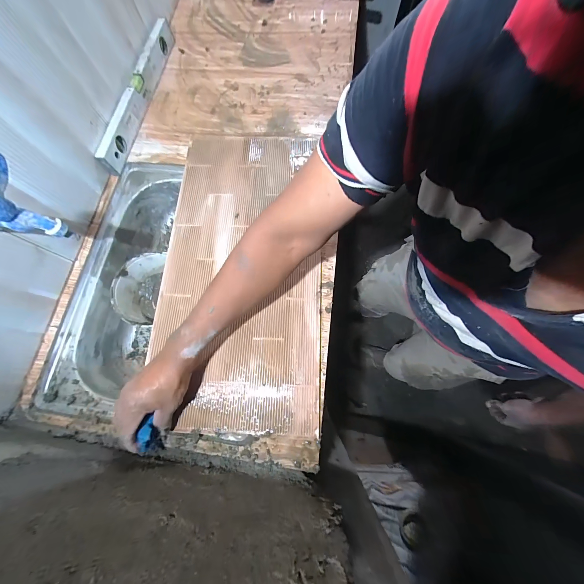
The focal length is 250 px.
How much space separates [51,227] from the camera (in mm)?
343

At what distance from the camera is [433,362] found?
0.656m

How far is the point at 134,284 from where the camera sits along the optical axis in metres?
0.571

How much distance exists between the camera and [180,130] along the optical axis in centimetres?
59.1

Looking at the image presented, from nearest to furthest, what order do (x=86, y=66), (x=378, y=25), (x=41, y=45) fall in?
(x=41, y=45) → (x=86, y=66) → (x=378, y=25)

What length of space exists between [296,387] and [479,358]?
292 mm

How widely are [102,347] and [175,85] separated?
67.0 centimetres

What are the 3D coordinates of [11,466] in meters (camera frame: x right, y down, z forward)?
(-0.345, 0.215, 0.304)

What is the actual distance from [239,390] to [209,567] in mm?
213

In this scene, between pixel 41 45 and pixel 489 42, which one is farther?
pixel 41 45

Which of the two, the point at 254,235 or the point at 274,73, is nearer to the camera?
the point at 254,235

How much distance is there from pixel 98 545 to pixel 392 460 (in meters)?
1.271

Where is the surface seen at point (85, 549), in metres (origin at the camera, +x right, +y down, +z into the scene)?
(-0.170, 0.212, 0.203)

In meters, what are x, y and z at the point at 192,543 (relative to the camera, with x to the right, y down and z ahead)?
(-0.092, 0.234, 0.229)

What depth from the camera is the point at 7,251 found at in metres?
0.392

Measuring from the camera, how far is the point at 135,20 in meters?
0.586

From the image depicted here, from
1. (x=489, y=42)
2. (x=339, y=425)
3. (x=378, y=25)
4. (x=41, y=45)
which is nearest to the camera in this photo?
(x=489, y=42)

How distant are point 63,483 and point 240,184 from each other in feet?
1.763

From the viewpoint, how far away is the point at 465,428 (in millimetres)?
1151

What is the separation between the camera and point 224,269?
1.092 feet

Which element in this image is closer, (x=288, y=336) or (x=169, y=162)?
(x=288, y=336)

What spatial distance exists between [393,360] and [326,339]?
0.524 meters

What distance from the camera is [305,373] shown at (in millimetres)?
410
